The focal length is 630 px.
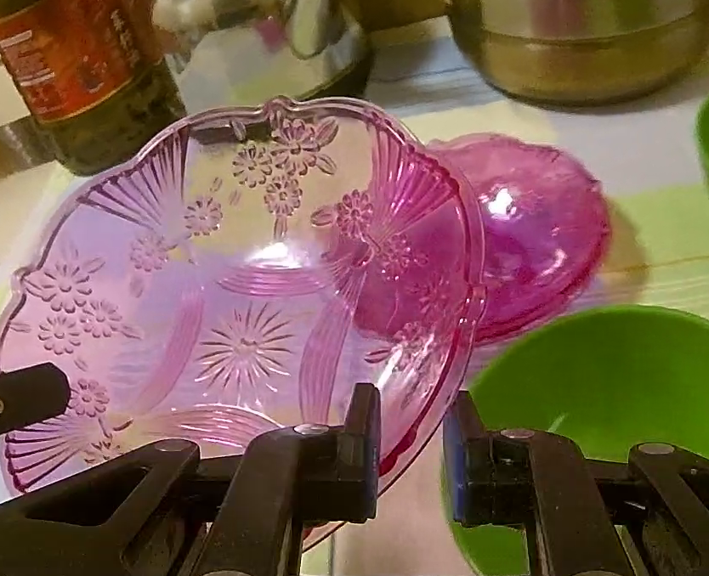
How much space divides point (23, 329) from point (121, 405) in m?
0.04

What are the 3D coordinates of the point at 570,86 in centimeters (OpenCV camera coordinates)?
(17.7, -16.6, 48.3)

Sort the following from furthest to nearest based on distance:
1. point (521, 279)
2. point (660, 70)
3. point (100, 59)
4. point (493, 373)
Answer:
1. point (100, 59)
2. point (660, 70)
3. point (521, 279)
4. point (493, 373)

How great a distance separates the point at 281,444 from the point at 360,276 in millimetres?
114

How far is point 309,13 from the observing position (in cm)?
50.0

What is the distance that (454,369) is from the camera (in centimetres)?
15.4

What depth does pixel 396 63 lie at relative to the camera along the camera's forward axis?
2.113 ft

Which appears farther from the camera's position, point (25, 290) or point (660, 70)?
point (660, 70)

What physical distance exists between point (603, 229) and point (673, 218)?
8.9 centimetres

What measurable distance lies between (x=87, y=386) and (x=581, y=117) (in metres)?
0.45

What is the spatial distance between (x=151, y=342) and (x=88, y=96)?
1.595 ft

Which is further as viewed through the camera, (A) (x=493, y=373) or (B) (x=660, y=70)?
(B) (x=660, y=70)

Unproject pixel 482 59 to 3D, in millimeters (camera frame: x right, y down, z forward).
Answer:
(111, -202, 527)

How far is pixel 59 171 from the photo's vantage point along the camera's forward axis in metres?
0.71

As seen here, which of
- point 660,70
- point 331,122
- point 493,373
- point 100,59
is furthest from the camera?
point 100,59

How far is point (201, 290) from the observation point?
22.4cm

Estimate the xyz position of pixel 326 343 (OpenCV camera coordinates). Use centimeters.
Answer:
(-0.9, 1.8, 20.1)

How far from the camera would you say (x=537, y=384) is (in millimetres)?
282

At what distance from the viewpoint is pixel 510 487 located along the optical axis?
0.293 ft

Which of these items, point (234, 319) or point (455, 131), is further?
point (455, 131)

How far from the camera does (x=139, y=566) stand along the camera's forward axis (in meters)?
0.07

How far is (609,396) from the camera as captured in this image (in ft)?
0.94
